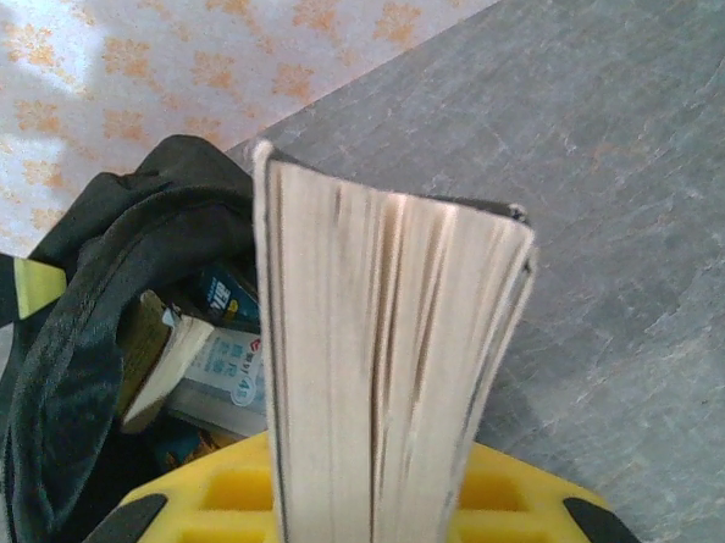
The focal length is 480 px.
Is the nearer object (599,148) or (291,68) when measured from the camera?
(599,148)

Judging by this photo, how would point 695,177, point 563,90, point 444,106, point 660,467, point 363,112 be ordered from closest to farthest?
point 660,467 < point 695,177 < point 563,90 < point 444,106 < point 363,112

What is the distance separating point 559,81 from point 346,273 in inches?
19.12

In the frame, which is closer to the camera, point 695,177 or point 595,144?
point 695,177

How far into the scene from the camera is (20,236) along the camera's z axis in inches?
28.34

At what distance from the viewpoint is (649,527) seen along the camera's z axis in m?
0.280

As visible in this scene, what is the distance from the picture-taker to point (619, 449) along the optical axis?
30.3 centimetres

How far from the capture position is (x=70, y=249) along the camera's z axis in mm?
299

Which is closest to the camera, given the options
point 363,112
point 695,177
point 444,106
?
point 695,177

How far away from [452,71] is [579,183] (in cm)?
21.2

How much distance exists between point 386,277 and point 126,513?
47mm

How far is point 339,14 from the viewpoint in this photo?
1.743ft

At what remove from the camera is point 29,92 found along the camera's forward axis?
1.784ft

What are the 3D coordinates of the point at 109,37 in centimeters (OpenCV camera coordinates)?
(-27.5, -25.4, 50.9)

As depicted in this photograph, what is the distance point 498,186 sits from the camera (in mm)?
432

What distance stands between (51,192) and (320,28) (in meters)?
0.440

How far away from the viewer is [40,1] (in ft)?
1.546

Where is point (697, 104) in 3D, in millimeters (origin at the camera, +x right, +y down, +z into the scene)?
(274, -137, 384)

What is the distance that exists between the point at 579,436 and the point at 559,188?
20.2 cm

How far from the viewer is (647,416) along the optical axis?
0.305 meters

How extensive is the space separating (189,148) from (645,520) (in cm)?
44.7

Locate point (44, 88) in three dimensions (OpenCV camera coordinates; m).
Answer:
(-0.368, -0.212, 0.544)
